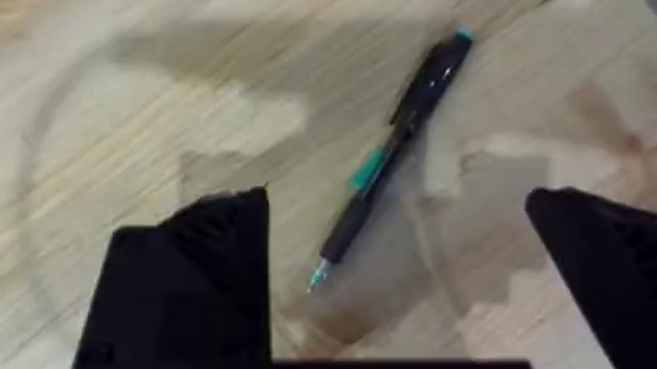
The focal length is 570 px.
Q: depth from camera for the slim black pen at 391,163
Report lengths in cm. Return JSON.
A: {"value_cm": 28.2}
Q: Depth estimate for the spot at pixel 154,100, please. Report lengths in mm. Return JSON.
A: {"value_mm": 274}
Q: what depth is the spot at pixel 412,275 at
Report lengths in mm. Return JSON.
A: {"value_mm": 295}
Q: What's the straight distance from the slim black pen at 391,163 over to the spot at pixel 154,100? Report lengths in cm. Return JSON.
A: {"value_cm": 12.1}
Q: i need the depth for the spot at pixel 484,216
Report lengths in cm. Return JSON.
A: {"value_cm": 29.6}
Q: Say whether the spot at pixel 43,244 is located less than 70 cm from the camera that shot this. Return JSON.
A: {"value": true}
